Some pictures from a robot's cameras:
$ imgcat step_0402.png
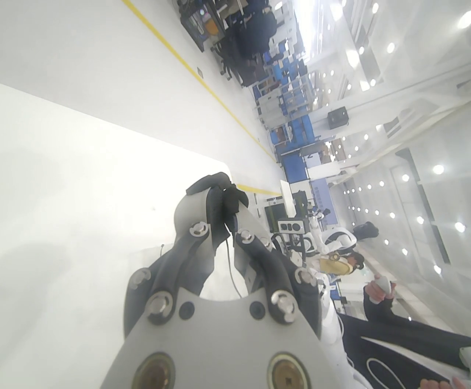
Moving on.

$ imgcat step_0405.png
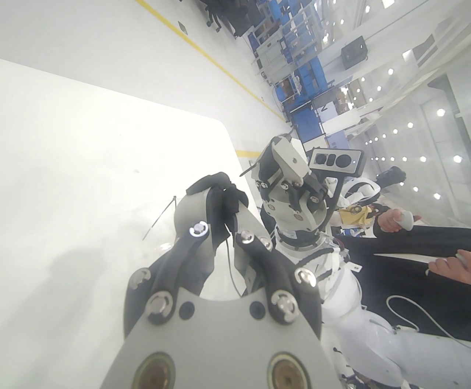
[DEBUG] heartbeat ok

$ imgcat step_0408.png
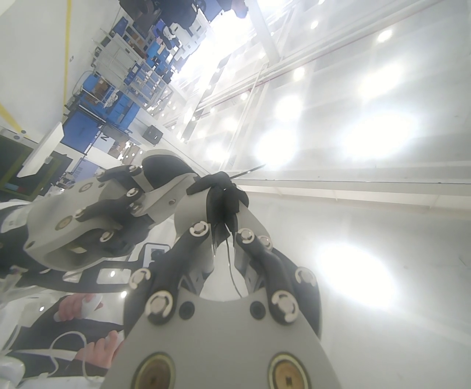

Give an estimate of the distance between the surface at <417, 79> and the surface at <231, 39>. Roughly 10.02 m in a straight line.
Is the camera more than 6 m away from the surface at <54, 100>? No.
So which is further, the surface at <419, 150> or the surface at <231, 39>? The surface at <231, 39>.
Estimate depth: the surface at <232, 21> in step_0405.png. 3.24 m or so.
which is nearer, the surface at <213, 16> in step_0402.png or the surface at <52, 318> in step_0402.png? the surface at <52, 318> in step_0402.png
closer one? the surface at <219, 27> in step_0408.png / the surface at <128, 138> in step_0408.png Should be the surface at <128, 138> in step_0408.png.
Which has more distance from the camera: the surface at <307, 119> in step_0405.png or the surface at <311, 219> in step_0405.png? I'd go with the surface at <307, 119> in step_0405.png.
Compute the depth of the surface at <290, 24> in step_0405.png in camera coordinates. The camera is 4.55 m from the surface at <290, 24> in step_0405.png.
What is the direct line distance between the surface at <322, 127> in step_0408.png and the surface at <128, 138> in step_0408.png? Approximately 8.11 m.
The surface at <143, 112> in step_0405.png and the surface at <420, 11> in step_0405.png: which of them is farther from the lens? That's the surface at <420, 11> in step_0405.png.
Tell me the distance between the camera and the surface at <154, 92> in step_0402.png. It's roughly 1.50 m from the lens.
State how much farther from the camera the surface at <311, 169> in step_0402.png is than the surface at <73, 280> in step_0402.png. The surface at <311, 169> in step_0402.png is 6.20 m farther back.
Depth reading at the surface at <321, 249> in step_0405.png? Around 0.23 m.
